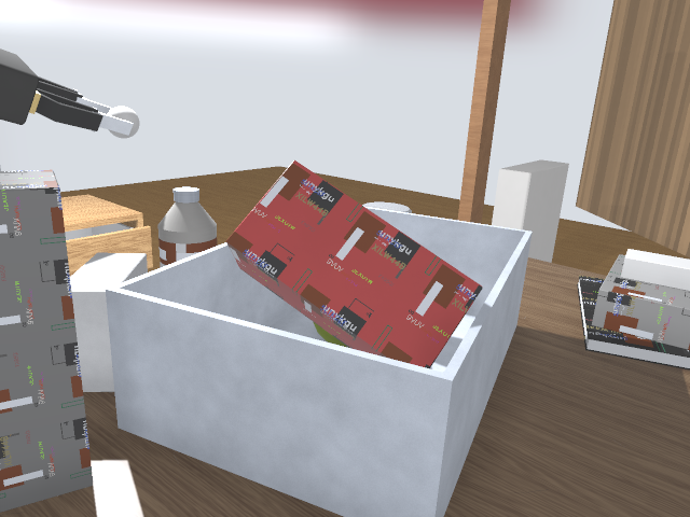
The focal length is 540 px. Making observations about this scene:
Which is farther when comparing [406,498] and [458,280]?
[458,280]

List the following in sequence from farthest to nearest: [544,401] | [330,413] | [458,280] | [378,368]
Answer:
[544,401]
[458,280]
[330,413]
[378,368]

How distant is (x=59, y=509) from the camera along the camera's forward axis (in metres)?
0.35

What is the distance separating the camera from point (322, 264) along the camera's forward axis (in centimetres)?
39.8

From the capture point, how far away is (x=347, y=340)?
1.399 feet

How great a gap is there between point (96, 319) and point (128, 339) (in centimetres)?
7.7

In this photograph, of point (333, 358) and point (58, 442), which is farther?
point (58, 442)

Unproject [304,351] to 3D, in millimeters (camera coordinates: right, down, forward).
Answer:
(-25, 58, 337)

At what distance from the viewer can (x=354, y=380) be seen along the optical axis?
32.7 centimetres

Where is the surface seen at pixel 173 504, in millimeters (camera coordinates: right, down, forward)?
(-115, 164, 362)

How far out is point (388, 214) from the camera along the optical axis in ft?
2.27

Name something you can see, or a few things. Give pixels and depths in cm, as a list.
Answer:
- box (352, 270): 39.7 cm

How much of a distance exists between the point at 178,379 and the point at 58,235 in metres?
0.13

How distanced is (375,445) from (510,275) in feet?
0.74

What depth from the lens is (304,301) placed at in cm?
40.0

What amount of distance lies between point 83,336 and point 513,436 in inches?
14.73

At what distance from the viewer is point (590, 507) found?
379 mm

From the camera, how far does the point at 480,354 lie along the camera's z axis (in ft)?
1.28
